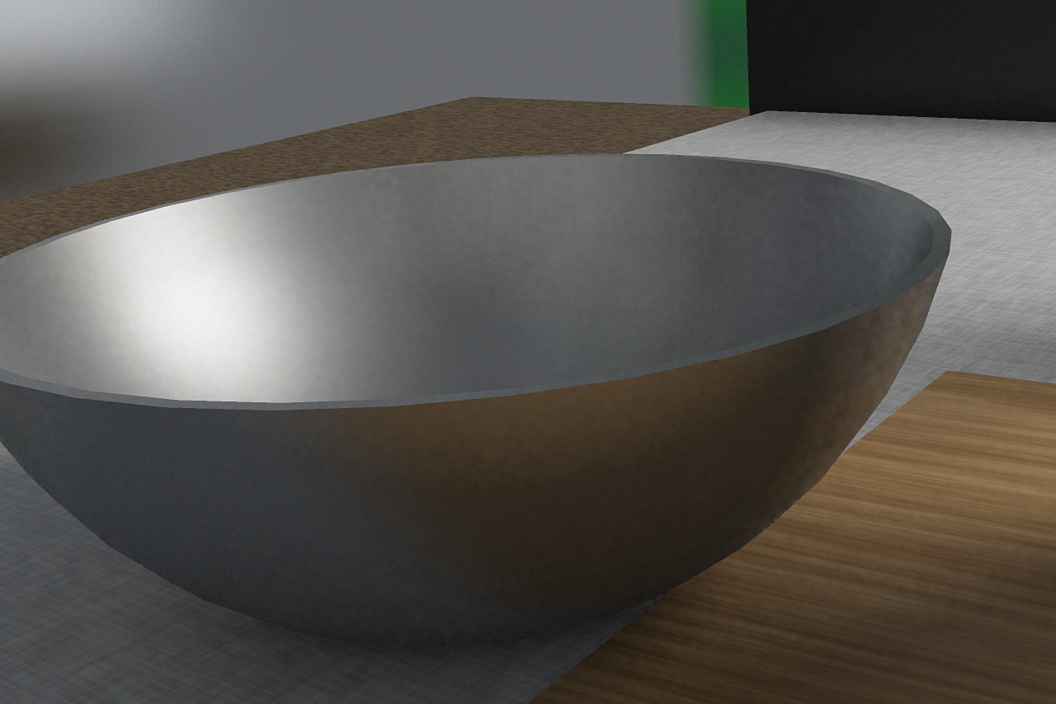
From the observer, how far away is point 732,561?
0.29m

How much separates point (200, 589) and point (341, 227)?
141 mm

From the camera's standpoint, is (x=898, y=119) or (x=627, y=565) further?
(x=898, y=119)

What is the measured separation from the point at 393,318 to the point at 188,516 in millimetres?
149

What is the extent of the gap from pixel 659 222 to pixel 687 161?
0.02 meters

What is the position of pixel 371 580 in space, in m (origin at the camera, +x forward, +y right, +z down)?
(0.221, -0.023, 0.034)

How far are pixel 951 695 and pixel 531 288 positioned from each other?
16.0 cm

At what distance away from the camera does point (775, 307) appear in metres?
0.33

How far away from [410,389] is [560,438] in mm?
156

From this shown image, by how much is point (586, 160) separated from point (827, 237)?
7.1 centimetres

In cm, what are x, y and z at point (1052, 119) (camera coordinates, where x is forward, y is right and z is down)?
(72.3, 25.3, -11.2)

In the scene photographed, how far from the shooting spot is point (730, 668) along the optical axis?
0.818 feet

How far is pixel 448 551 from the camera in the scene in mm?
214

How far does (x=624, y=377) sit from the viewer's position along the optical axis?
200mm

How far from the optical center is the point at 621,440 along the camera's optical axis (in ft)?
0.67

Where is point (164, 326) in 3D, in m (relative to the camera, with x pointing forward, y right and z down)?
(0.334, -0.081, -0.006)

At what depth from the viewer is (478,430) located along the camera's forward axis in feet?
0.65

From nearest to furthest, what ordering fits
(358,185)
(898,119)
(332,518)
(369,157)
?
(332,518) < (358,185) < (898,119) < (369,157)

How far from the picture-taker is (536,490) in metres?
0.21

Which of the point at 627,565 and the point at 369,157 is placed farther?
the point at 369,157

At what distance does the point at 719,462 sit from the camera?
0.22 metres

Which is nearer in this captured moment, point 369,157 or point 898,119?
point 898,119

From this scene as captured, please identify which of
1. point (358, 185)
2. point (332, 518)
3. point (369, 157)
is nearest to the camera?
point (332, 518)
